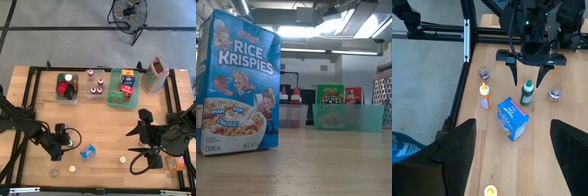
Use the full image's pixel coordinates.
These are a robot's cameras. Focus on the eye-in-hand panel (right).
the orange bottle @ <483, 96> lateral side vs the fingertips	Left.
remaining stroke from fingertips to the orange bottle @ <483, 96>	38.1 cm.
